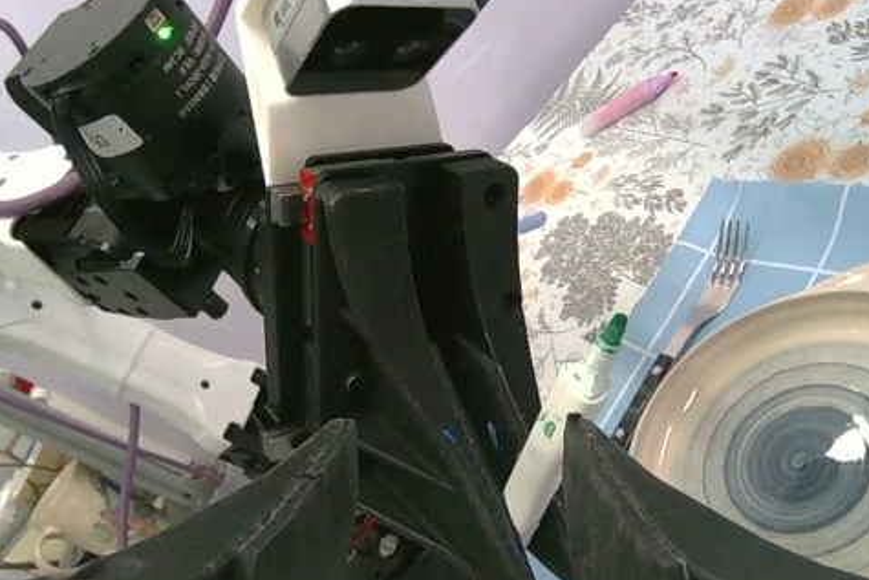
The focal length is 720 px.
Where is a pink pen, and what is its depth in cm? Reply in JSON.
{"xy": [646, 90], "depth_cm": 64.9}
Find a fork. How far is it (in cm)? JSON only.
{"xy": [729, 268], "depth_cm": 46.8}
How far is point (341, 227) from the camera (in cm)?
18.2
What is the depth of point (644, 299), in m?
0.51
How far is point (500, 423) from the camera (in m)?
0.21
